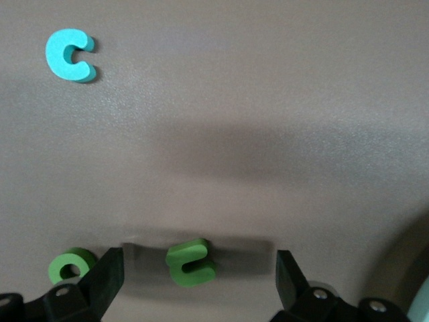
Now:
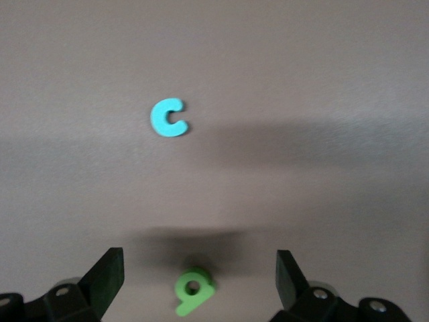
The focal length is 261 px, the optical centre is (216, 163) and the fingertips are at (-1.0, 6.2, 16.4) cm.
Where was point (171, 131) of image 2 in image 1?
[70, 73]
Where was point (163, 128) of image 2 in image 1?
[60, 67]
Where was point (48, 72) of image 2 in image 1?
out of view
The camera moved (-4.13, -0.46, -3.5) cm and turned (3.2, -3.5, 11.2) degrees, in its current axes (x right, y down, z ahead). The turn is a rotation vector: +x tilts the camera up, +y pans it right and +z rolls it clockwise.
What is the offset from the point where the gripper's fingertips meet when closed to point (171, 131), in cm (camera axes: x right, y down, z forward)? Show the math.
In image 1: (70, 73)
Lens distortion: small
Without the rotation = (70, 73) rotated by (-3.2, 3.5, -11.2) degrees = (80, 119)
Parallax in x = 80 - 171 = -91 px
Pixels from centre = 80 - 216 = -136 px
Depth = (focal length * move right - pixels from centre * move ahead) / parallax = (261 * (-4.13) - (-136) * (-3.5)) / (-91) = (-1077.93 - 476) / (-91) = -1553.93 / (-91) = 17.1 cm
Right of the camera = (x - centre x) * depth / focal length = (171 - 216) * 17.1 / 261 = -2.9 cm
Down from the camera = (y - centre y) * depth / focal length = (131 - 163) * 17.1 / 261 = -2.1 cm
From the fingertips = (right, down, depth) - fingertips = (-2.9, -2.1, 17.1) - (-1.0, 6.2, 16.4) = (-1.9, -8.3, 0.7) cm
Is that point where the fingertips would close? no
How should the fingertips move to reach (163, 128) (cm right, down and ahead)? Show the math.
In image 1: (60, 67)
Lens distortion: small
Without the rotation = (60, 67) rotated by (-3.2, 3.5, -11.2) degrees = (70, 115)
Parallax in x = 70 - 163 = -93 px
Pixels from centre = 70 - 216 = -146 px
Depth = (focal length * move right - pixels from centre * move ahead) / parallax = (261 * (-4.13) - (-146) * (-3.5)) / (-93) = (-1077.93 - 511) / (-93) = -1588.93 / (-93) = 17.1 cm
Right of the camera = (x - centre x) * depth / focal length = (163 - 216) * 17.1 / 261 = -3.5 cm
Down from the camera = (y - centre y) * depth / focal length = (128 - 163) * 17.1 / 261 = -2.3 cm
From the fingertips = (right, down, depth) - fingertips = (-3.5, -2.3, 17.1) - (-1.0, 6.2, 16.4) = (-2.5, -8.5, 0.7) cm
Is that point where the fingertips would close? no
